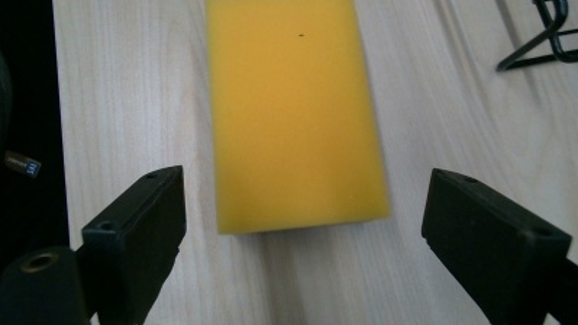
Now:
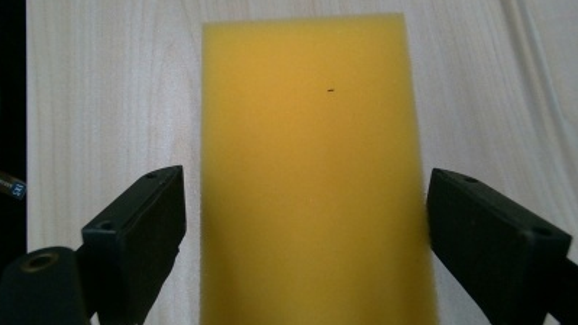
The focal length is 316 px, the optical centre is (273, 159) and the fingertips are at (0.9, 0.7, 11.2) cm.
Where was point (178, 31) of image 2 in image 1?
[180, 8]
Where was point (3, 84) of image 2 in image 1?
[14, 76]
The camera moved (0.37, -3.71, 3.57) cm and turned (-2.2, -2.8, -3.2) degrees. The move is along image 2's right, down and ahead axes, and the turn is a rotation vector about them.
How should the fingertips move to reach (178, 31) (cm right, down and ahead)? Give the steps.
In image 1: (180, 8)
Lens distortion: small
Without the rotation = (180, 8) rotated by (2.2, 2.8, 3.2) degrees = (204, -10)
Shift in y = -10 - 31 = -41 px
Pixels from centre = -10 - 159 = -169 px
Depth = (focal length × move down - pixels from centre × move ahead) / shift = (316 × (-3.71) - (-169) × 3.57) / (-41) = (-1172.36 - (-603.33)) / (-41) = -569.03 / (-41) = 13.9 cm
Right of the camera = (x - centre x) × depth / focal length = (178 - 273) × 13.9 / 316 = -4.2 cm
Down from the camera = (y - centre y) × depth / focal length = (31 - 159) × 13.9 / 316 = -5.6 cm
Offset = (right, down, depth) - fingertips = (-4.2, -5.6, 13.9) - (0.9, 0.7, 11.2) = (-5.1, -6.3, 2.7) cm
Would closing now pinch that exact spot? no
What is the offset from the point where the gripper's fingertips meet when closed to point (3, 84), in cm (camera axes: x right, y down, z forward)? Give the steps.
In image 1: (14, 76)
Lens distortion: small
Without the rotation = (14, 76) rotated by (2.2, 2.8, 3.2) degrees = (41, 53)
Shift in x = 41 - 3 = 38 px
Pixels from centre = 41 - 273 = -232 px
Depth = (focal length × move right - pixels from centre × move ahead) / shift = (316 × 0.37 - (-232) × 3.57) / 38 = (116.92 - (-828.24)) / 38 = 945.16 / 38 = 24.9 cm
Right of the camera ≈ -21.5 cm
Down from the camera ≈ -5.9 cm
Offset = (right, down, depth) - fingertips = (-21.5, -5.9, 24.9) - (0.9, 0.7, 11.2) = (-22.4, -6.6, 13.7) cm
Would closing now pinch that exact spot? no
